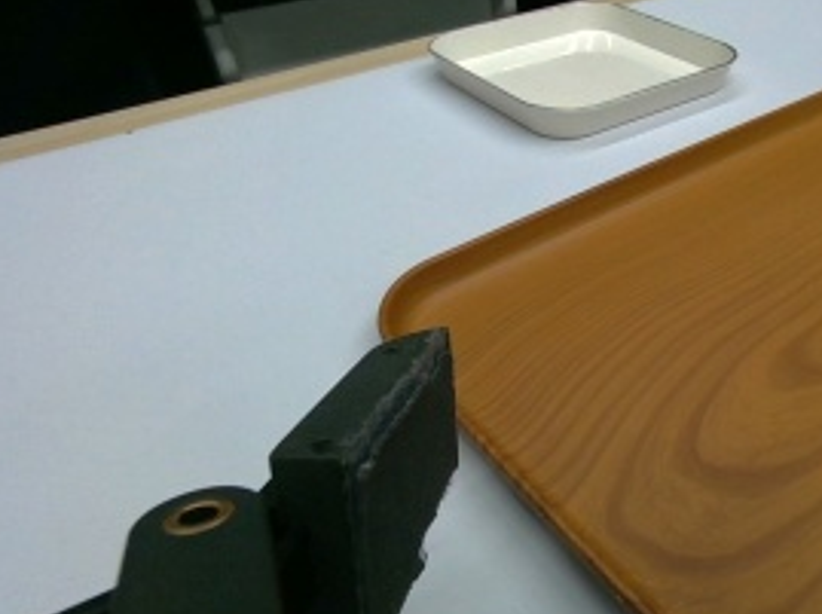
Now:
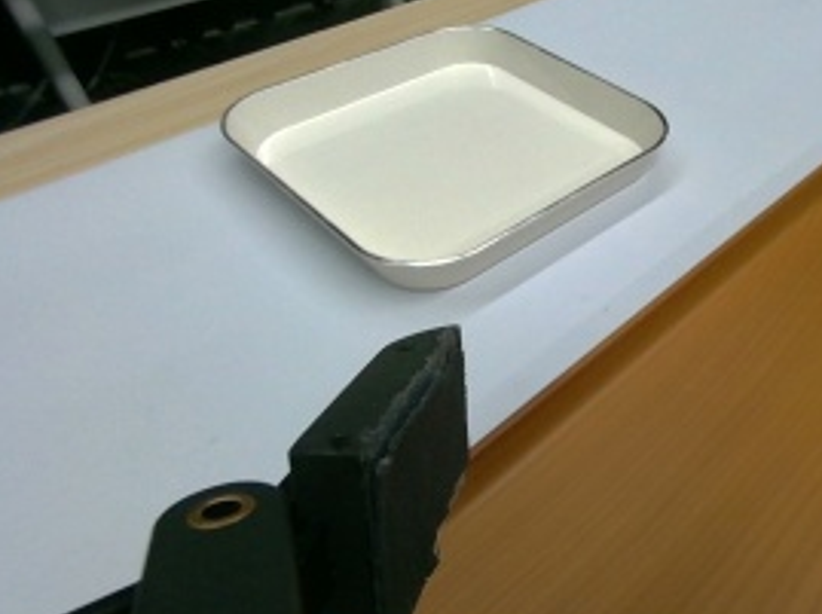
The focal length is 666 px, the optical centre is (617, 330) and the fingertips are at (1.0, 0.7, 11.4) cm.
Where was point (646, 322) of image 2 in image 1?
[710, 147]
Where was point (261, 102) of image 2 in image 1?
[453, 39]
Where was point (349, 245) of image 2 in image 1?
[517, 104]
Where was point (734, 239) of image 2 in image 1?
[778, 110]
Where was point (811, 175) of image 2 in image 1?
out of view
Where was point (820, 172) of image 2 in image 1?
out of view
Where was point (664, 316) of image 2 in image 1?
[723, 148]
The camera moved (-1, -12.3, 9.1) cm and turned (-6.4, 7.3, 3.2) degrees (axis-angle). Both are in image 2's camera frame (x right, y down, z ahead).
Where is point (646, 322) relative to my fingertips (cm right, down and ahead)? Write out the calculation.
In image 1: (710, 147)
Lens distortion: small
Without the rotation = (710, 147) rotated by (6.4, -7.3, -3.2) degrees = (614, 63)
Shift in y = 63 - 322 = -259 px
Pixels from centre = 63 - 330 = -267 px
Depth = (focal length * move down - pixels from centre * move ahead) / shift = (666 * (-12.3) - (-267) * 9.1) / (-259) = (-8191.8 - (-2429.7)) / (-259) = -5762.1 / (-259) = 22.2 cm
Right of the camera = (x - centre x) * depth / focal length = (646 - 617) * 22.2 / 666 = 1.0 cm
Down from the camera = (y - centre y) * depth / focal length = (322 - 330) * 22.2 / 666 = -0.3 cm
Offset = (right, down, depth) - fingertips = (1.0, -0.3, 22.2) - (1.0, 0.7, 11.4) = (0.0, -1.0, 10.8) cm
Between the fingers? no
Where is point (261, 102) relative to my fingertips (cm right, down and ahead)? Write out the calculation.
In image 1: (453, 39)
Lens distortion: small
Without the rotation = (453, 39) rotated by (6.4, -7.3, -3.2) degrees = (326, -57)
Shift in y = -57 - 102 = -159 px
Pixels from centre = -57 - 330 = -387 px
Depth = (focal length * move down - pixels from centre * move ahead) / shift = (666 * (-12.3) - (-387) * 9.1) / (-159) = (-8191.8 - (-3521.7)) / (-159) = -4670.1 / (-159) = 29.4 cm
Right of the camera ≈ -15.9 cm
Down from the camera ≈ -10.2 cm
Offset = (right, down, depth) - fingertips = (-15.9, -10.2, 29.4) - (1.0, 0.7, 11.4) = (-16.9, -10.9, 18.0) cm
Between the fingers? no
